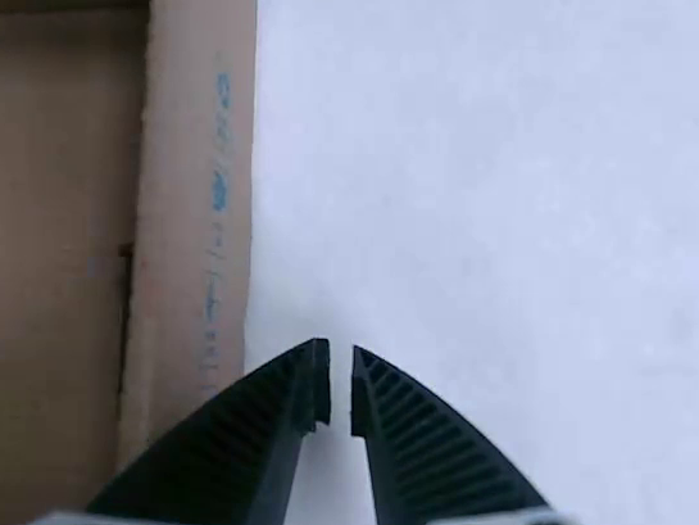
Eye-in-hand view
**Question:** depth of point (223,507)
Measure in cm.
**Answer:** 8.3 cm

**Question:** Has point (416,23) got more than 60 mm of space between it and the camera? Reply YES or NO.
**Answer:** YES

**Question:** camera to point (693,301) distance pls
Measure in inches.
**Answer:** 5.3 in

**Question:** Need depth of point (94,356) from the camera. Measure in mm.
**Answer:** 150 mm

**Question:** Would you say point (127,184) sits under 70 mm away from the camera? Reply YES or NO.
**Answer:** NO

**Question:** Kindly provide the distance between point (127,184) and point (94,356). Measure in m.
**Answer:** 0.045 m

